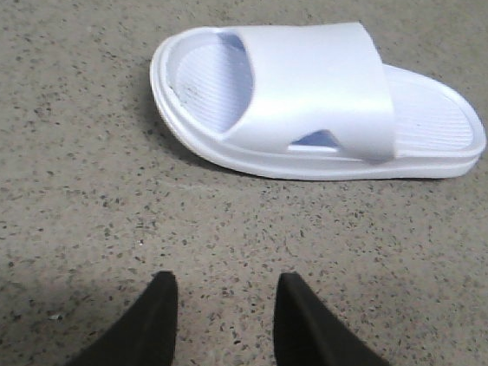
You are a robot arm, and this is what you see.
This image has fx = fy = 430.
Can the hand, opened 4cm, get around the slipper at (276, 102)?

No

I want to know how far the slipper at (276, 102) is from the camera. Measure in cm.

Roughly 21.6cm

